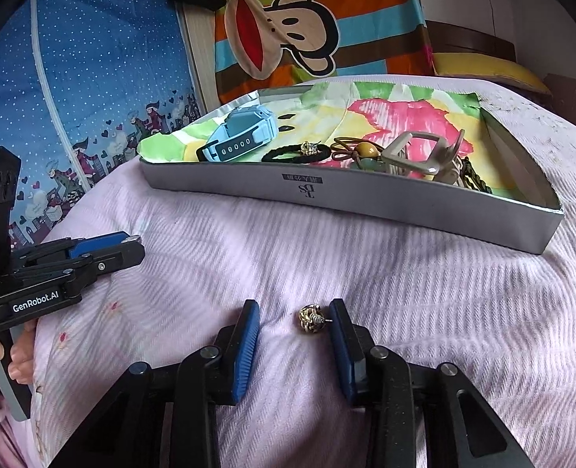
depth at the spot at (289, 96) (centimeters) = 33.3
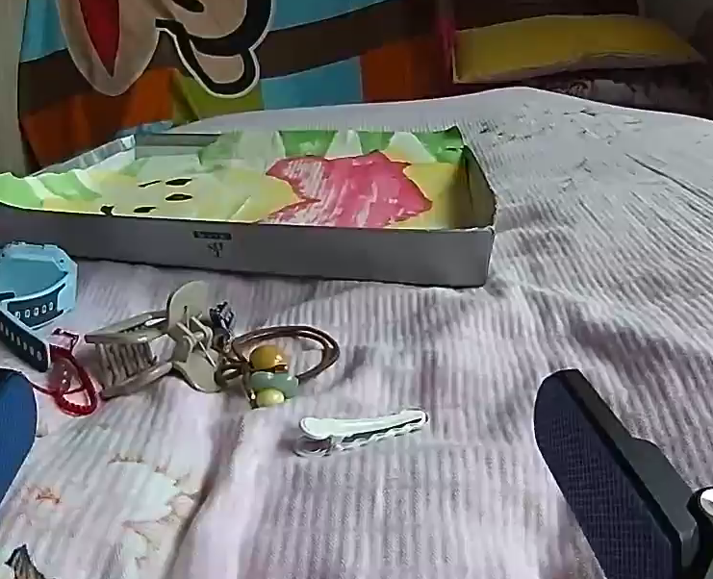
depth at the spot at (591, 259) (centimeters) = 32.8
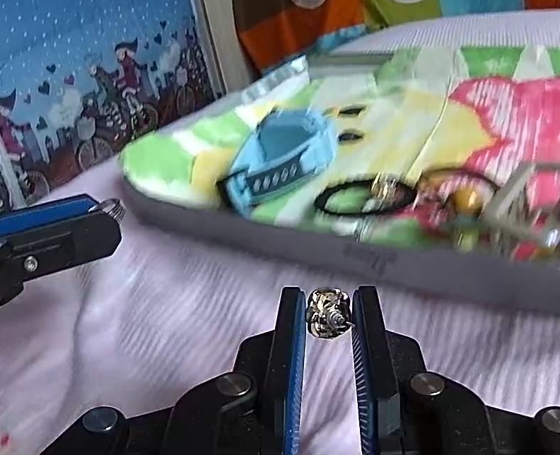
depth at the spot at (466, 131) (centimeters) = 28.0
